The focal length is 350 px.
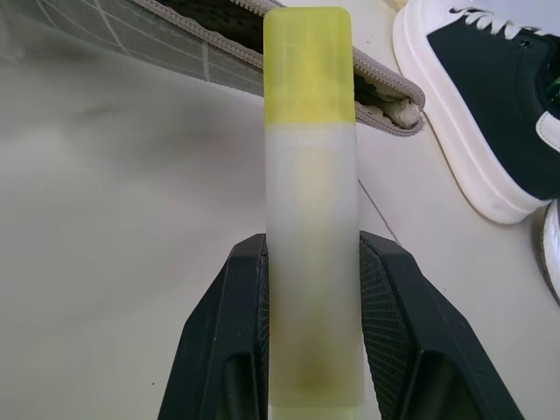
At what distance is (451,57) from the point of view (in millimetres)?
295

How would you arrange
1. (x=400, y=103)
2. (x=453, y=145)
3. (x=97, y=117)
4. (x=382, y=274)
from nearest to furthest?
(x=382, y=274)
(x=400, y=103)
(x=97, y=117)
(x=453, y=145)

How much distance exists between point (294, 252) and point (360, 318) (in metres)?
0.023

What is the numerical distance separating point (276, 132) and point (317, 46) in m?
0.026

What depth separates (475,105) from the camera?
283 mm

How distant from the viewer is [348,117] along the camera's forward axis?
0.297 ft

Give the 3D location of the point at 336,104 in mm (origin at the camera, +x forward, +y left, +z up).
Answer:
(90, -16, 27)

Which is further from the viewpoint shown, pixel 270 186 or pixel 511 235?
pixel 511 235

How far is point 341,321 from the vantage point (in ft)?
0.272

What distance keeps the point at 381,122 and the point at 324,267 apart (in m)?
0.067

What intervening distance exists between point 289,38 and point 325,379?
87 mm

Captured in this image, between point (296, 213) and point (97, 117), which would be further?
point (97, 117)

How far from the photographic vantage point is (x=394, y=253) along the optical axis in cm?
7.8

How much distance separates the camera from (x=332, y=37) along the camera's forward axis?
0.092 m

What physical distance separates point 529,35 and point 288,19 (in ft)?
0.936

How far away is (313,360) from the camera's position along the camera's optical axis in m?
0.082

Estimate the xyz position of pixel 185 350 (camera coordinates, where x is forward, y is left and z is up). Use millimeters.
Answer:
(60, 16, -25)

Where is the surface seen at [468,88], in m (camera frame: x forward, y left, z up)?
(0.285, -0.161, 0.101)

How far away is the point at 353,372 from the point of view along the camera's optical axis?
3.29 inches

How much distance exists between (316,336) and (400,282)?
2.6cm

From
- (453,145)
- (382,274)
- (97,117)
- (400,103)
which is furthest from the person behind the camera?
(453,145)

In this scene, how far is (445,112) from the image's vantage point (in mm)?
298

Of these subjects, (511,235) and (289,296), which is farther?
(511,235)
